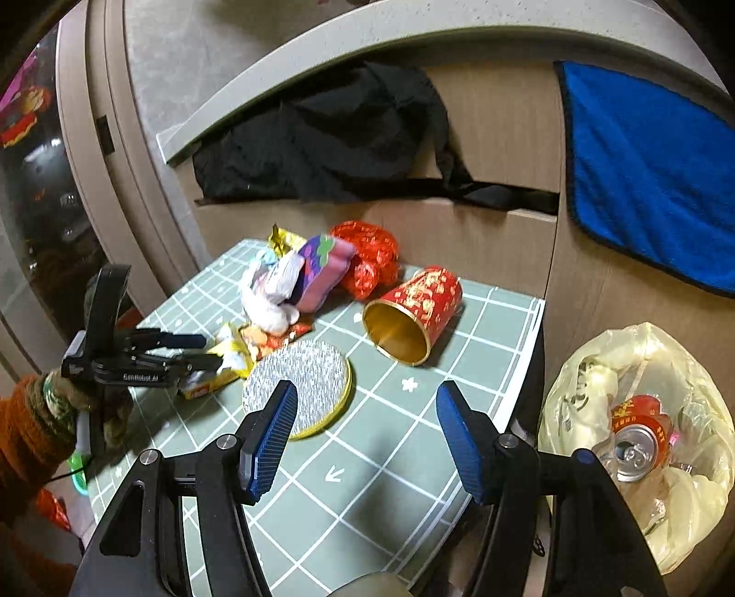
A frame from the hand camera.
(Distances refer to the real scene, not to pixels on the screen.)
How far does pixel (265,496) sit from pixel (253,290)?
Around 23.0 cm, point to point.
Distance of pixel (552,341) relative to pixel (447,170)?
About 24.2 cm, straight-line.
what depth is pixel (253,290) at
Roughly 32.0 cm from the viewpoint.
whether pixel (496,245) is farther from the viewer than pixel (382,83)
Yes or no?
yes
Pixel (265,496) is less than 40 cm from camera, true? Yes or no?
yes
